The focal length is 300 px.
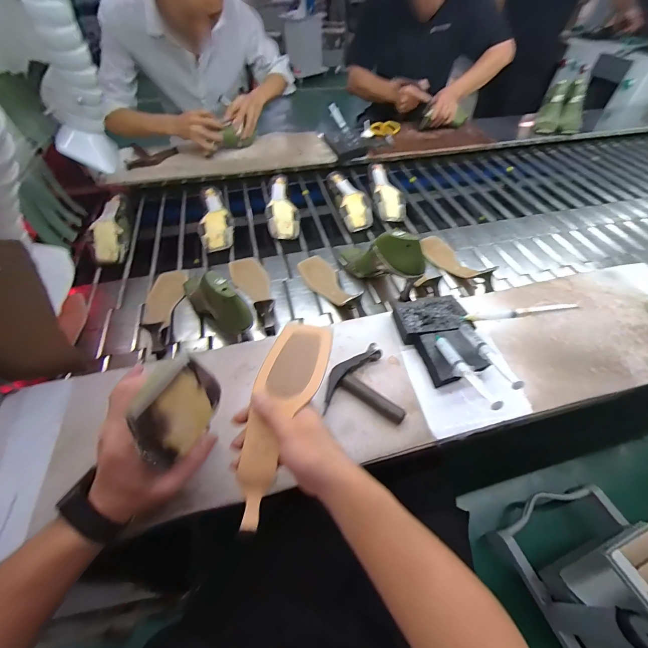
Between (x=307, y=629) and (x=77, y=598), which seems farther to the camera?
(x=77, y=598)

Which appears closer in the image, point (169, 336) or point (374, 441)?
point (374, 441)

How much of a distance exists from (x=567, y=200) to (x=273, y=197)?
983 mm

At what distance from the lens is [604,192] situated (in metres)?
1.057

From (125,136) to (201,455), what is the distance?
1.203 m

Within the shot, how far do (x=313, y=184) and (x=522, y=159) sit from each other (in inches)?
32.78

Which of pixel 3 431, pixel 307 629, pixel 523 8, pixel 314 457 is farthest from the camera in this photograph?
pixel 523 8

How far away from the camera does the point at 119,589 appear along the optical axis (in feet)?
2.111

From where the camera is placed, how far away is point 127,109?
3.309ft

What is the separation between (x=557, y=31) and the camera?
1.606m

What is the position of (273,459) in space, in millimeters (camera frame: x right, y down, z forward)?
(-58, 154, 348)

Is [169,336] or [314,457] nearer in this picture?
[314,457]

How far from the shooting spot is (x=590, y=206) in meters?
0.975

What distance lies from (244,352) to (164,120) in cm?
85.1

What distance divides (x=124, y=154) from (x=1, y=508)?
3.477 ft

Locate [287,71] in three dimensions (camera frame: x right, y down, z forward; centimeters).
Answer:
(-13.8, -96.2, 116.0)

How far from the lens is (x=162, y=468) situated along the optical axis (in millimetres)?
298

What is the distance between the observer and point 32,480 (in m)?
0.422

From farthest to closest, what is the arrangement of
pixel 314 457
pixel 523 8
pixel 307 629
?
pixel 523 8 > pixel 307 629 > pixel 314 457

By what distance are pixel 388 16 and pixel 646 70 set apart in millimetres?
1244

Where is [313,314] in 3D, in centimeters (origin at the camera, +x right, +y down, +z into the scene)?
(-2.4, -2.0, 67.0)

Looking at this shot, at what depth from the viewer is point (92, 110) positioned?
69.7cm

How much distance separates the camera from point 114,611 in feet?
2.215
